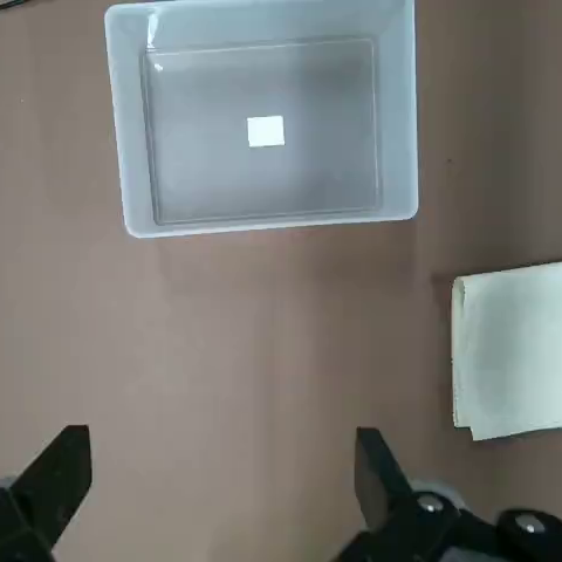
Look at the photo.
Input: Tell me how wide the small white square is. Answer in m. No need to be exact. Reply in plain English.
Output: Around 0.04 m across.
